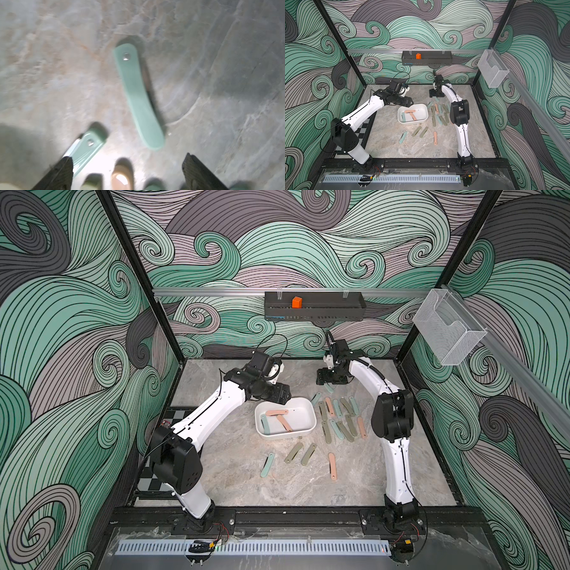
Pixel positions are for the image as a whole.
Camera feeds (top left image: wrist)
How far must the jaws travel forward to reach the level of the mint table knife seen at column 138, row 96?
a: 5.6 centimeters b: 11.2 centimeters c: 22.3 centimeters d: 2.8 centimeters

a

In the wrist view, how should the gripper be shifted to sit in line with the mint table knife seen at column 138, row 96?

right: 1.3 centimeters and up: 1.3 centimeters

